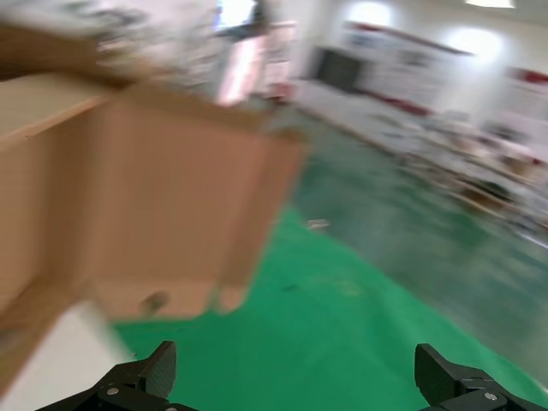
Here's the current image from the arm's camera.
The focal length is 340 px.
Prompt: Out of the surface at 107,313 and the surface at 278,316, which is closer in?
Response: surface at 107,313

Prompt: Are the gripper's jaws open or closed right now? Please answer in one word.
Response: Open

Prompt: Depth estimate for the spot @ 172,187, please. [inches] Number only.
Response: 15.7

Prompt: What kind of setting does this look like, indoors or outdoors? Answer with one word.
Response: Indoors

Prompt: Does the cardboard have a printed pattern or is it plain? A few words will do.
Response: Plain brown, no visible print

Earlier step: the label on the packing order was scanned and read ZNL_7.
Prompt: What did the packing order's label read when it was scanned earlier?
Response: The label on the packing order read ZNL_7.

